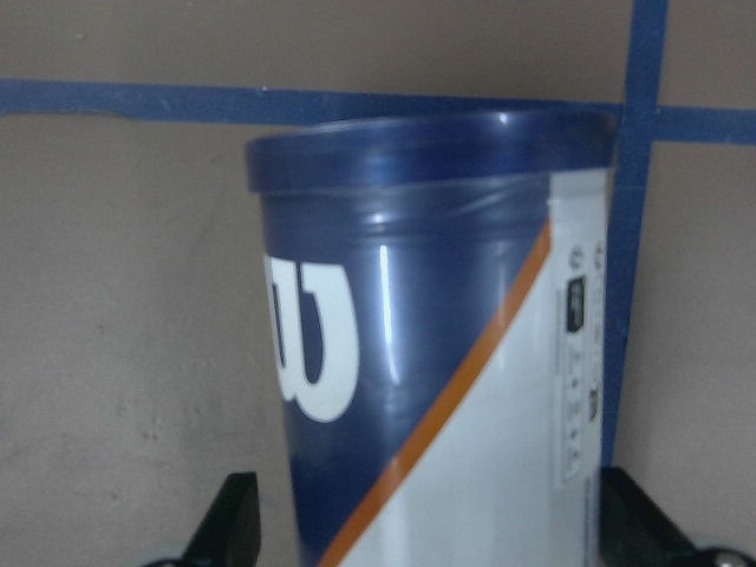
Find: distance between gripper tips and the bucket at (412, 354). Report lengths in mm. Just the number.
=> 81
